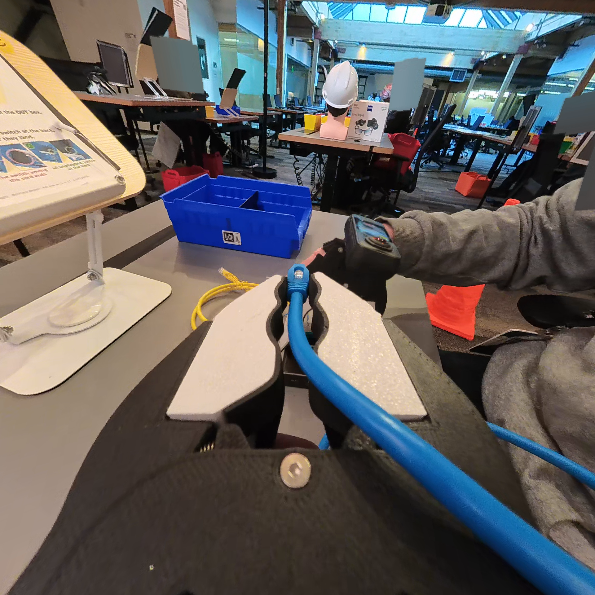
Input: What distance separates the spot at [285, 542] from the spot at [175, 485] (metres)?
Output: 0.022
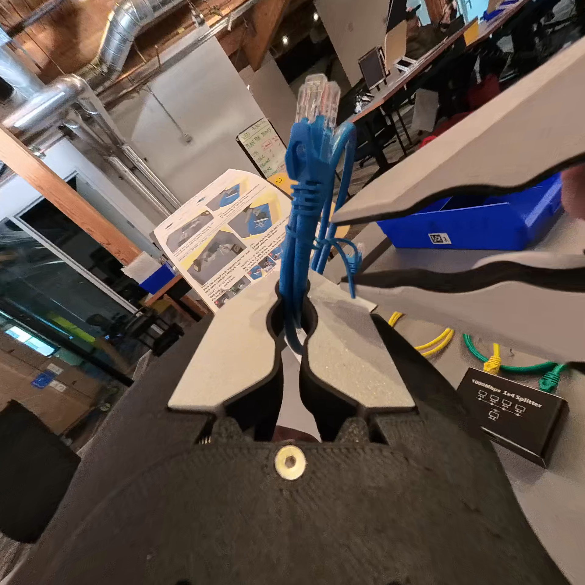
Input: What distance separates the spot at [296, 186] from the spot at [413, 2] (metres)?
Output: 5.646
